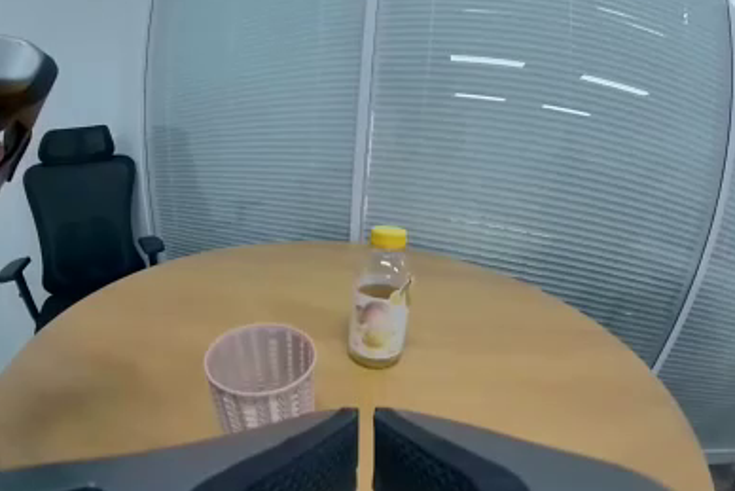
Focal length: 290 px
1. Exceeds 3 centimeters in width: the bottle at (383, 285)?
Yes.
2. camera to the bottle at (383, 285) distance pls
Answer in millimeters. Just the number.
309
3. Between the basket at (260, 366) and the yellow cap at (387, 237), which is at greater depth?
yellow cap
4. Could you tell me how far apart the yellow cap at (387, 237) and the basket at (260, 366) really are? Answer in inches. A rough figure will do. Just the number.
7
